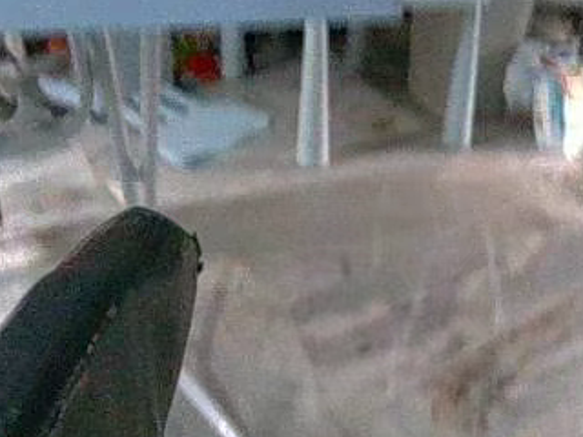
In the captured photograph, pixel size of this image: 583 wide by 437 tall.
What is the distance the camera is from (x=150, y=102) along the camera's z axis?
0.994 m

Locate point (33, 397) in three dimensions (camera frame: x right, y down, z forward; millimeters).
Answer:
(-21, 15, 64)

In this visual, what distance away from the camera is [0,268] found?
146.9 cm

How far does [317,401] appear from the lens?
3.828 feet

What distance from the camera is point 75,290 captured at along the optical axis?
77mm

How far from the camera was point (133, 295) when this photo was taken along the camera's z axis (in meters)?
0.079

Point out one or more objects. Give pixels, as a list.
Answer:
- small carton [574,108]

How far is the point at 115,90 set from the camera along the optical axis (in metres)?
1.078

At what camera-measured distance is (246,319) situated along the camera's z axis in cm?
134.0

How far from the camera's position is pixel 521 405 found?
1.167m
